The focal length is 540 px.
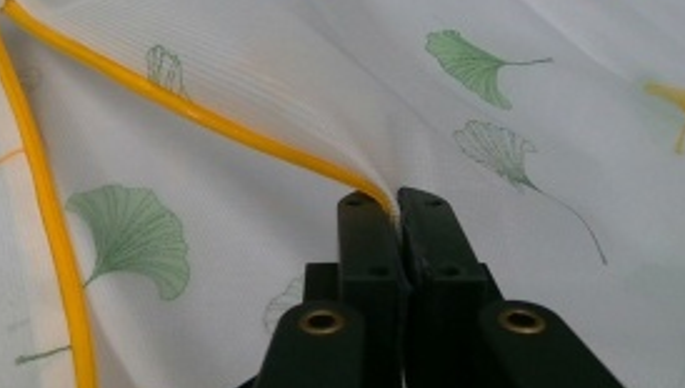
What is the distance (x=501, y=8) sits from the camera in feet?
0.970

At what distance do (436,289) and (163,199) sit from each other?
14.2 centimetres

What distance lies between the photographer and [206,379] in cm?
16.6

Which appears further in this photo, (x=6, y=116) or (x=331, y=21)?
(x=331, y=21)

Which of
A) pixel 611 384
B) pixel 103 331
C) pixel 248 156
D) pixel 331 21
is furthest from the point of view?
pixel 331 21

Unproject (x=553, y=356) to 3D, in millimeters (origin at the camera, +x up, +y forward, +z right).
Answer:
(-19, 65, 25)

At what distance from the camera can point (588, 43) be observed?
28.9 cm

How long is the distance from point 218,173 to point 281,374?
14.7cm

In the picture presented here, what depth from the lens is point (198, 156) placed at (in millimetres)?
204

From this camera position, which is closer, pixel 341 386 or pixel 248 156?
pixel 341 386

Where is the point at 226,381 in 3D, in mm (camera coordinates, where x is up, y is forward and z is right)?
(-58, 166, -36)

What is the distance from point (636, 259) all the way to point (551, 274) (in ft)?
0.130

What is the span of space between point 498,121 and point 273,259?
0.125 meters

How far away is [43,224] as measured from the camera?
184 millimetres

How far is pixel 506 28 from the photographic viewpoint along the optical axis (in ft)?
0.941

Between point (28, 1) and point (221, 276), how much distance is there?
0.458ft

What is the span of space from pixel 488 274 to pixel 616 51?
0.833ft

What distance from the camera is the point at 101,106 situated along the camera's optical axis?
0.691 feet

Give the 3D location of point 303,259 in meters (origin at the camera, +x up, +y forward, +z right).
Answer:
(-0.023, 0.191, -0.014)

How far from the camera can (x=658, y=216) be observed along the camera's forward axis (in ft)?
0.754

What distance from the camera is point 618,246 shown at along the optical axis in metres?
0.219

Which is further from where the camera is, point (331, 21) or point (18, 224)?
point (331, 21)

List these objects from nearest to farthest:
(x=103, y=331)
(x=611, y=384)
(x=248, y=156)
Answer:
1. (x=611, y=384)
2. (x=103, y=331)
3. (x=248, y=156)
